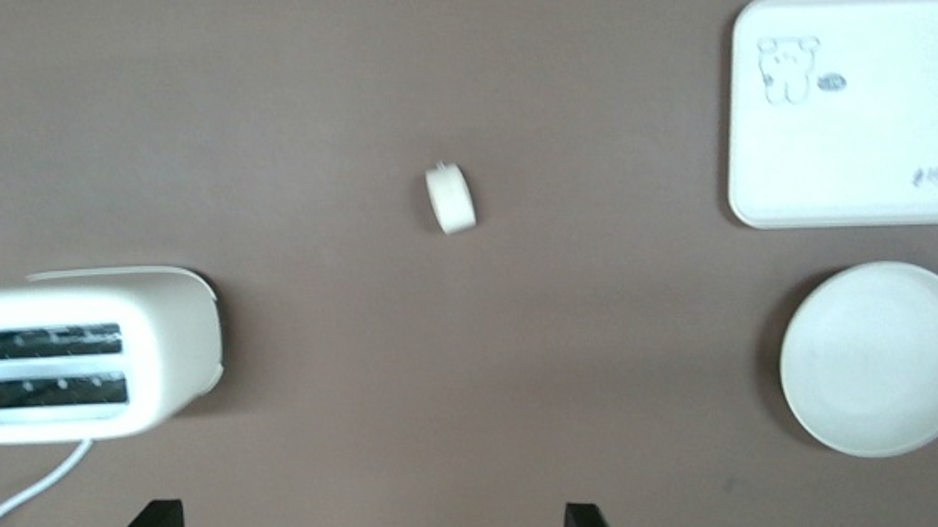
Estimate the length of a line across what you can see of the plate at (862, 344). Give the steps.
Physical size ≈ 19.8 cm
Opposite edges: (860, 266), (860, 456)
Size in the image = 456 − 266 = 190 px
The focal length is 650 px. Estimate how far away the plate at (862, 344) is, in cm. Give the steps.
Distance = focal length × physical size / size in the image = 650 × 19.8 / 190 = 67.7 cm
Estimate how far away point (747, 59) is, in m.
0.631
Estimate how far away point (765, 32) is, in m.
0.627
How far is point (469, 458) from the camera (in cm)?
69.2
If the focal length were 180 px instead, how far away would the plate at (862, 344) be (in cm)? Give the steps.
Distance = focal length × physical size / size in the image = 180 × 19.8 / 190 = 18.8 cm
